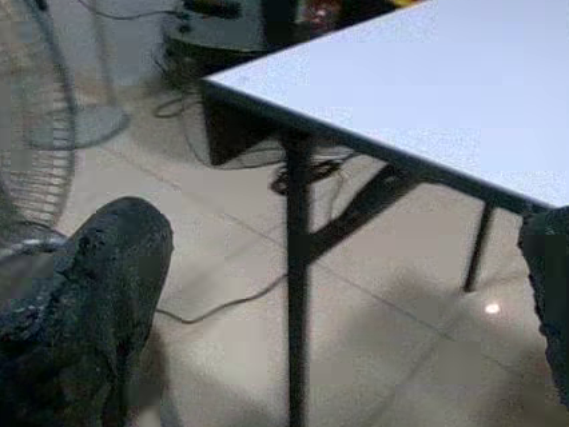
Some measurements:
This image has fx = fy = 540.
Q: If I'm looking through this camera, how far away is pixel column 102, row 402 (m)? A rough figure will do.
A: 0.07
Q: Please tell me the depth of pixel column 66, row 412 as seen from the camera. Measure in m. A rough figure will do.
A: 0.07
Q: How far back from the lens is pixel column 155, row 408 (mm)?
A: 843
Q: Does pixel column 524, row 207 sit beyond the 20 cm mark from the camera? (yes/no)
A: yes
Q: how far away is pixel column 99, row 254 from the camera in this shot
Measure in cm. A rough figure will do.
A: 8
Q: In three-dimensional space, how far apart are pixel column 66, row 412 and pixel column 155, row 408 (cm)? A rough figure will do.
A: 84
